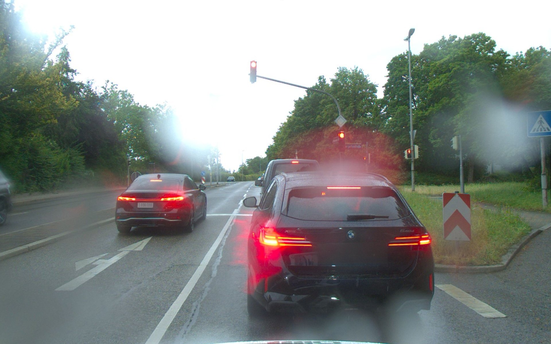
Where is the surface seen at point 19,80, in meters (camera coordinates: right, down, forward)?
(-14.18, -4.60, 25.24)

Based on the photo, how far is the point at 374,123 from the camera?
57.8 metres

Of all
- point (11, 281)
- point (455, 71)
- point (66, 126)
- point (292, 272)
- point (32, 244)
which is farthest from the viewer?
point (455, 71)

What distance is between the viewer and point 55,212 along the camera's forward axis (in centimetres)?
1782

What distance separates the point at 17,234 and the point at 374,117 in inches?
1843

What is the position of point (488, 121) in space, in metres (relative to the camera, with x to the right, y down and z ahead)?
(9.13, -1.99, 20.33)

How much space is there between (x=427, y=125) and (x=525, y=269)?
47068mm

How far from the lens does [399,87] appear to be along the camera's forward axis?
50207 mm

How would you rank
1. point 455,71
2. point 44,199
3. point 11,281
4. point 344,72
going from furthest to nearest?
point 344,72 > point 455,71 > point 44,199 > point 11,281

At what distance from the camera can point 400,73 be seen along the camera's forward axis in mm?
49925

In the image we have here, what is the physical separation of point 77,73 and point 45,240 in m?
32.0

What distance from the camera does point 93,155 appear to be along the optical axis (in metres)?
39.9

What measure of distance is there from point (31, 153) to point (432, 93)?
3429 centimetres

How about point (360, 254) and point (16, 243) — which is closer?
point (360, 254)

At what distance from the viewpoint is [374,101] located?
199 feet

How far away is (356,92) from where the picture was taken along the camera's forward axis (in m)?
58.8

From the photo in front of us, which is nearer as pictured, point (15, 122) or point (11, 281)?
point (11, 281)

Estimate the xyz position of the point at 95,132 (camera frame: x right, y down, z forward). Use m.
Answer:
(-16.52, -3.13, 41.52)

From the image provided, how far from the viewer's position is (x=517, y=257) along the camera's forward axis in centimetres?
802

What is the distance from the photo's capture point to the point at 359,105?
59.2m

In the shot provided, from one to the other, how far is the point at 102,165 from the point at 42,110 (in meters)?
14.4

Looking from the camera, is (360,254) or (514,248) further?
(514,248)

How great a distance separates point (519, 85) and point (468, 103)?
2144mm
